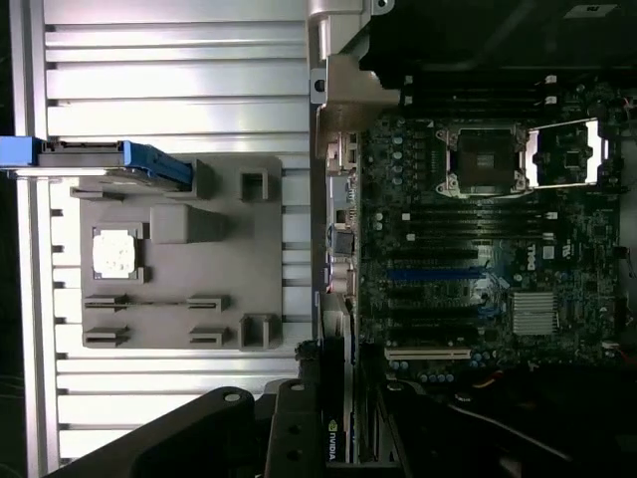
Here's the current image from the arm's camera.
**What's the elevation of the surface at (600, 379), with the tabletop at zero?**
2.6 cm

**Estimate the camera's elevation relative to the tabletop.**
42.0 cm

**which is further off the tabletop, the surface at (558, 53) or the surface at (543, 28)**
the surface at (543, 28)

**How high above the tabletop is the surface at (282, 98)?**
0.0 cm

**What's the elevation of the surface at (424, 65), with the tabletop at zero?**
1.7 cm

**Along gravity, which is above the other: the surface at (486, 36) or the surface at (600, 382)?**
the surface at (486, 36)

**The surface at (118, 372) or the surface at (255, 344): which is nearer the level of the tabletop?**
the surface at (118, 372)

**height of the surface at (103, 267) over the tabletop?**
1.5 cm

